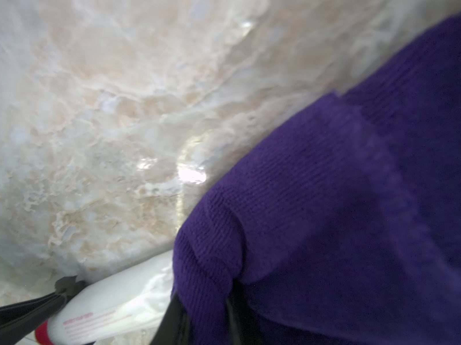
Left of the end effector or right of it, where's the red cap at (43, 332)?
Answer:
From what I can see, left.
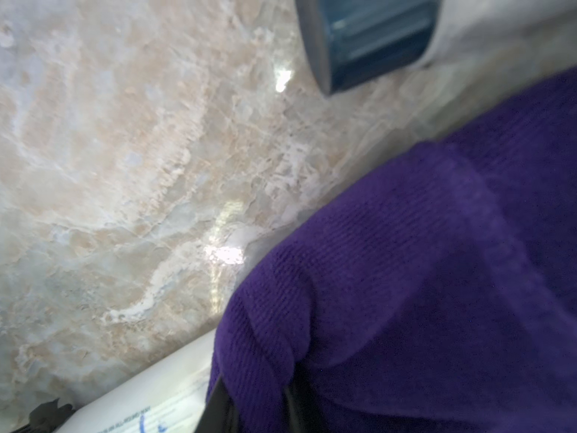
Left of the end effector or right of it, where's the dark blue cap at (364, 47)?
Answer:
From what I can see, right.
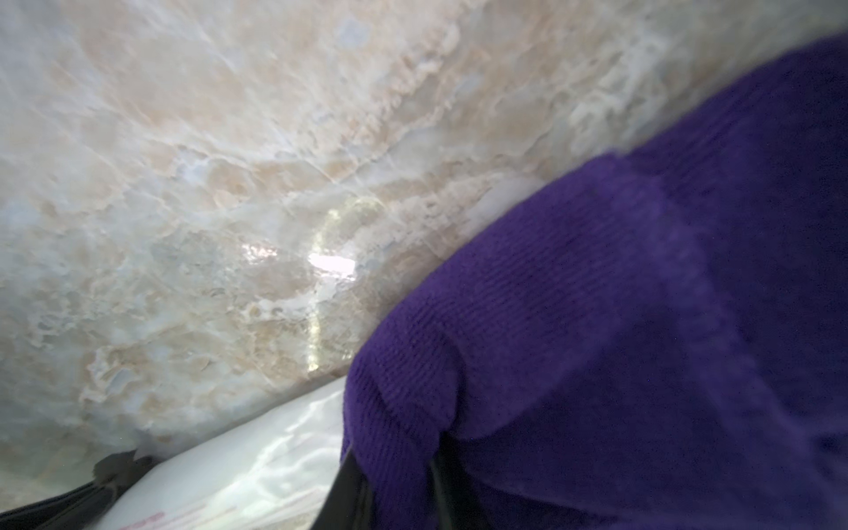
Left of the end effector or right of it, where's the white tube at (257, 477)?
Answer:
From what I can see, left.
